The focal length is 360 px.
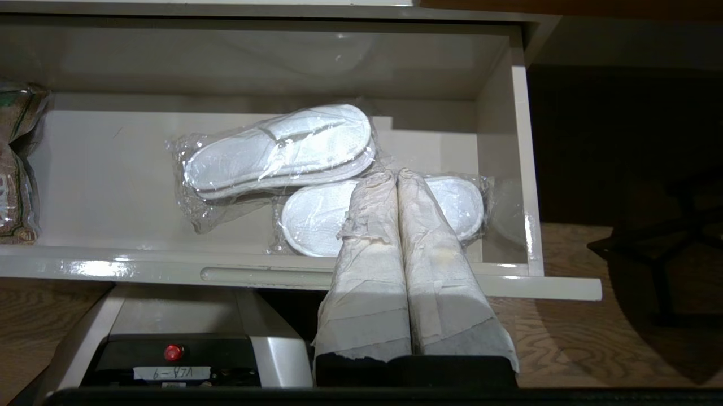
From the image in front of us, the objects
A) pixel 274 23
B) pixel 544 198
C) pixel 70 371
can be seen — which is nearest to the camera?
pixel 274 23

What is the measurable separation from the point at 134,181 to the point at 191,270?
0.292m

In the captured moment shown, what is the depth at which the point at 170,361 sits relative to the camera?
1.928 feet

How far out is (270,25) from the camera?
39.6cm

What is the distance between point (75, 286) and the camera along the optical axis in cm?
88.4

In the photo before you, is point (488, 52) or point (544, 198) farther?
point (544, 198)

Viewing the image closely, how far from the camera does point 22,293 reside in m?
0.887

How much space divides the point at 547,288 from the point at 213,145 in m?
0.448

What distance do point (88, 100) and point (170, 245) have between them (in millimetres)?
282

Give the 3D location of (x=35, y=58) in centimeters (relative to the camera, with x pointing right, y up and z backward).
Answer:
(-44.2, 20.1, -47.2)

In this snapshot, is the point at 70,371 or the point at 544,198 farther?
the point at 544,198

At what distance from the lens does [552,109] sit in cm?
93.8

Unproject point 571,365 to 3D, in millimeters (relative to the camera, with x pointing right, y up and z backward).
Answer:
(464, -352, -787)

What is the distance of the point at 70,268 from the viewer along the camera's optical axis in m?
0.328

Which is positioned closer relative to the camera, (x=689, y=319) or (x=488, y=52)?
(x=488, y=52)

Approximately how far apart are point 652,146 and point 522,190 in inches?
32.19

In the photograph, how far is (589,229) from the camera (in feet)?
2.820

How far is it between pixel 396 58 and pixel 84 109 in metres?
0.493

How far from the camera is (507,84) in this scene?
15.69 inches

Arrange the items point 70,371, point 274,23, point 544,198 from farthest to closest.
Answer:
1. point 544,198
2. point 70,371
3. point 274,23

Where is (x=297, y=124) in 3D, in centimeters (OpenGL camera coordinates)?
(-9.0, 11.4, -49.3)

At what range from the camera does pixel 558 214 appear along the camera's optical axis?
2.849 feet

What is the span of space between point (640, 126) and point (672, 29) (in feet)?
2.208
